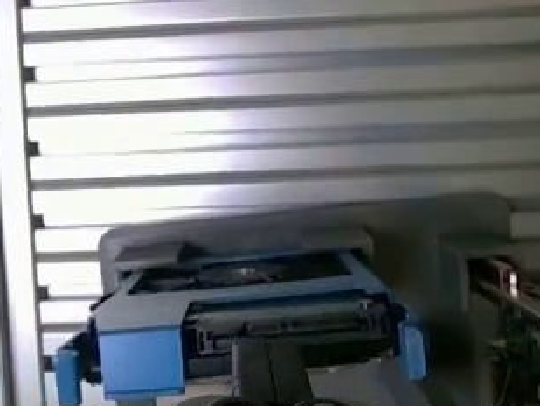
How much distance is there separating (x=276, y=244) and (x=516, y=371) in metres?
0.127

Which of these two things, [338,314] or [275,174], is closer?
[338,314]

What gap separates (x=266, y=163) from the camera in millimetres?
370

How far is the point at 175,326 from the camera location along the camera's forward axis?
0.708 ft

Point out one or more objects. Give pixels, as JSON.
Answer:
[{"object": "disk", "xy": [242, 331]}]

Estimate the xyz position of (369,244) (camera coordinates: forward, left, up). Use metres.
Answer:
(0.329, -0.046, -0.019)

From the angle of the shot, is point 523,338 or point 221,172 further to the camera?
point 221,172

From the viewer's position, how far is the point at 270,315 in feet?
0.750

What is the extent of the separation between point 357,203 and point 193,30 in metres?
0.127

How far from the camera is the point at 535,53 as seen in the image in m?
0.367

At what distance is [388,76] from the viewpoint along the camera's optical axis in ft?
1.202

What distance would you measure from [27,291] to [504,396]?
0.252 metres

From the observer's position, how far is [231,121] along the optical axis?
367 mm

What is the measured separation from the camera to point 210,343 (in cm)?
22.0

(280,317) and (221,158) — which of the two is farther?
(221,158)

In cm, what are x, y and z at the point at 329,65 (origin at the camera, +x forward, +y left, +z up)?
(36.5, -3.1, 7.3)

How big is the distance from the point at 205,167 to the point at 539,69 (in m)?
0.183

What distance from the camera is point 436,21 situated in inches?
14.31
